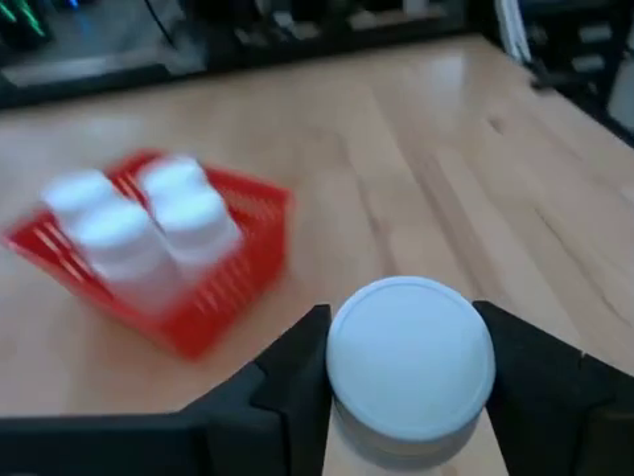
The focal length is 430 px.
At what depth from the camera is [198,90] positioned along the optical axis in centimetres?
56.6

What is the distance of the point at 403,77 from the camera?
1.671 ft

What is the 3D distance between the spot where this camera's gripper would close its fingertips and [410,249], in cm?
18.4

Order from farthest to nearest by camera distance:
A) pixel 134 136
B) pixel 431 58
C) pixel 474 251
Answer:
pixel 431 58 → pixel 134 136 → pixel 474 251

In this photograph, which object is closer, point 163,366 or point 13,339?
point 163,366

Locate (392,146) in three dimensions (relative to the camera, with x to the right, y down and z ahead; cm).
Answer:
(7.1, -8.5, 39.2)

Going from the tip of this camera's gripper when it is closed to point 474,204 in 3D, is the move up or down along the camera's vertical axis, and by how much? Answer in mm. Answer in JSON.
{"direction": "up", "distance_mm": 46}

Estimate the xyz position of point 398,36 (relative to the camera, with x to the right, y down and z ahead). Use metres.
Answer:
(0.113, -0.278, 0.582)

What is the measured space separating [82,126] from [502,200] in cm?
48.0

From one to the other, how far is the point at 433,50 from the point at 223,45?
11.08 inches

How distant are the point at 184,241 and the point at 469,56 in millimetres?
464

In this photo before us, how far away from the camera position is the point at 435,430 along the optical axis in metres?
0.075

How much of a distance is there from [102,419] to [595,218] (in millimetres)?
320

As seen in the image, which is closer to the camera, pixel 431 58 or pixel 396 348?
pixel 396 348

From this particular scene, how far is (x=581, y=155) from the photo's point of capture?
334 mm

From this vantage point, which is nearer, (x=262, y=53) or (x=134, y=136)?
(x=134, y=136)

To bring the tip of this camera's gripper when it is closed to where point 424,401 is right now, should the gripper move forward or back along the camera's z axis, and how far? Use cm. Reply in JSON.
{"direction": "back", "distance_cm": 3.0}

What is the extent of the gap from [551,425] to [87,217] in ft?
0.863

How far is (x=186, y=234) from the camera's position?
0.750 ft

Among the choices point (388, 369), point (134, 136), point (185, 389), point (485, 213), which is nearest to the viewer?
point (388, 369)

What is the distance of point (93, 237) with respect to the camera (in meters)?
0.233

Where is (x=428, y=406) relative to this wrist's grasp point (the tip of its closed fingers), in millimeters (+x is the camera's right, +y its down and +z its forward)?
(0, 11, -31)

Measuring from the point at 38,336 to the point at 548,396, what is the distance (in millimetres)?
306

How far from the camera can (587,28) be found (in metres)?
0.581

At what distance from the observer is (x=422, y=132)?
401 mm

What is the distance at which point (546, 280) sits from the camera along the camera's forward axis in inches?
9.67

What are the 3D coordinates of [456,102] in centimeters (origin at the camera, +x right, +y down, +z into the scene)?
(14.7, -14.3, 43.9)
